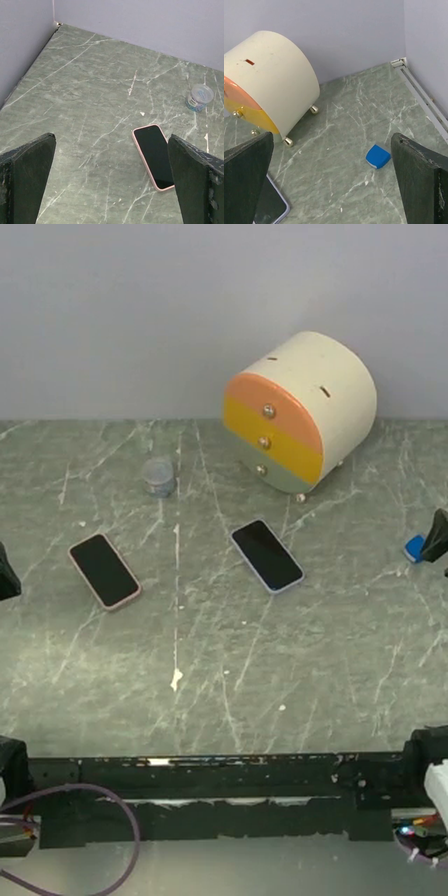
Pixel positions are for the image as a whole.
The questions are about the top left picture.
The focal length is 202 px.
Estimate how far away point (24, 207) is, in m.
0.101
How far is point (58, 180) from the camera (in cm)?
39.9
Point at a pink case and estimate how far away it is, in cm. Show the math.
Location: (154, 155)
Edge pixels: (144, 126), (170, 188)
Apparent size = sqrt((170 - 144)^2 + (188 - 126)^2) = 67 px
Actual size ≈ 15.0 cm
Distance = focal length * actual size / apparent size = 202 * 15.0 / 67 = 45.2 cm
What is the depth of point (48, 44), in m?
0.610
